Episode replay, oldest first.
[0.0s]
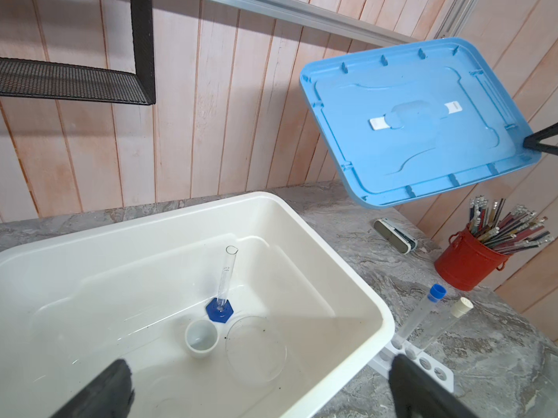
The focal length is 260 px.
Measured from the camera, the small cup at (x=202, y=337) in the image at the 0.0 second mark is 35.2 cm away.
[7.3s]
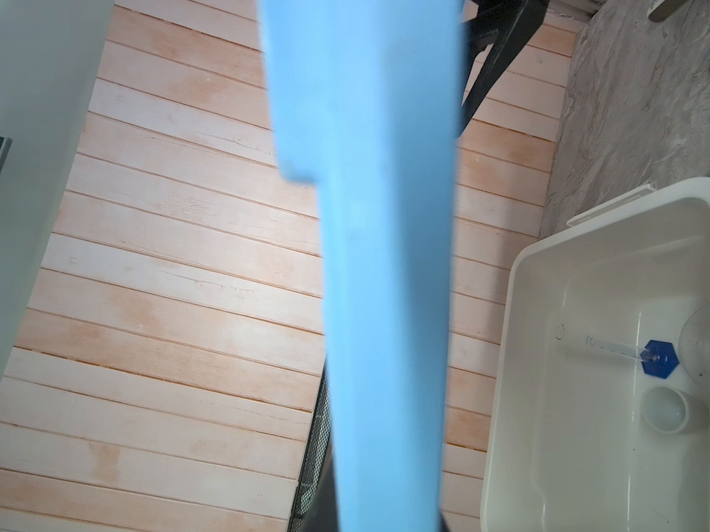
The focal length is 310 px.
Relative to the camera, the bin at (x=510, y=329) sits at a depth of 38.0 cm.
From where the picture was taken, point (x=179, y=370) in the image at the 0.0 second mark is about 33.0 cm away.
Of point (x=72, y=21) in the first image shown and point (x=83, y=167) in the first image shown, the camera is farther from point (x=83, y=167) in the first image shown.
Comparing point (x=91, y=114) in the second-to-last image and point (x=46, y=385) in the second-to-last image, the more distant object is point (x=91, y=114) in the second-to-last image.
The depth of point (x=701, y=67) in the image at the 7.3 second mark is 38.5 cm.
